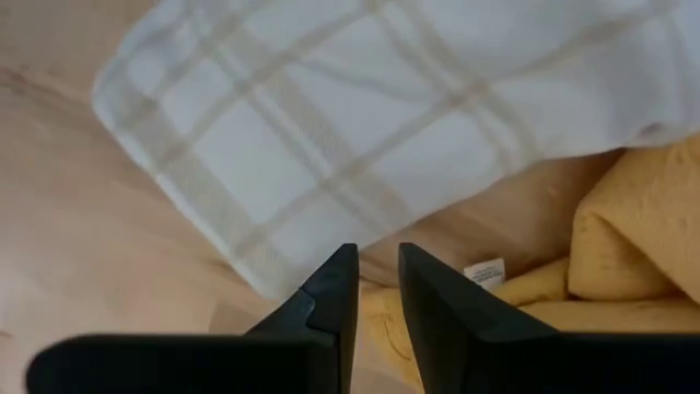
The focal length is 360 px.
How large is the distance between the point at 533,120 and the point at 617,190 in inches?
2.02

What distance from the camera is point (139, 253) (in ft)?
0.738

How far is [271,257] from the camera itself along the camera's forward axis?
0.179 m

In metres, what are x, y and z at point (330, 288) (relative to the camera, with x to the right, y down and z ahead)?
(-0.003, 0.019, 0.073)

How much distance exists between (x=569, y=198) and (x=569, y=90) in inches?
2.87

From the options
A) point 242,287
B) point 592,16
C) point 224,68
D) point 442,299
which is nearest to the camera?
point 442,299

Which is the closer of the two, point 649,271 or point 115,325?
point 649,271

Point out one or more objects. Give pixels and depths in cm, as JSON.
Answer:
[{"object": "white towel", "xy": [361, 120], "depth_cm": 15.5}]

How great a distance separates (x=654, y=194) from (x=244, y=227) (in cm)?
18.3

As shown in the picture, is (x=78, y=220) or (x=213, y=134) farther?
(x=78, y=220)

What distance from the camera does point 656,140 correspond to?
0.142m

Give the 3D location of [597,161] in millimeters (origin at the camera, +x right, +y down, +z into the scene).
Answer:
(131, -18, 185)

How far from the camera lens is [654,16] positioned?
11.7 centimetres

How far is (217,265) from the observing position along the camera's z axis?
0.723ft

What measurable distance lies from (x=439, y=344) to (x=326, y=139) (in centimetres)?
10.5

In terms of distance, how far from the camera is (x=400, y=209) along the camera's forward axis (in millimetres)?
171

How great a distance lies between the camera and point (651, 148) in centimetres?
15.8

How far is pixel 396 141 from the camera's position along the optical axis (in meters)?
0.155
